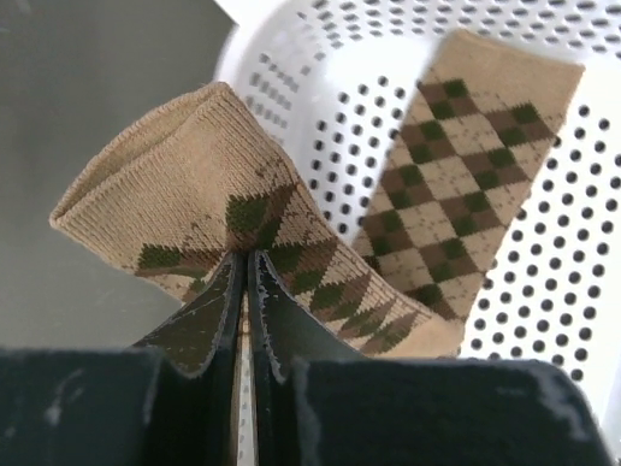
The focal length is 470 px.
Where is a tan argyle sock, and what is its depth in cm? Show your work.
Position in the image: (488, 108)
Edges: (398, 136), (525, 198)
Size in the image = √((525 - 398)² + (198 - 136)²) = 141 px
Real size ≈ 7.7 cm
Depth = focal length · real size / size in the image = 470 · 7.7 / 141 = 25.7 cm
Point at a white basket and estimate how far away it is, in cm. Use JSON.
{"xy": [329, 48], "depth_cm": 26.3}
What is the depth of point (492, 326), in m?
0.270
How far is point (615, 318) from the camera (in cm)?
25.3
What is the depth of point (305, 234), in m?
0.152
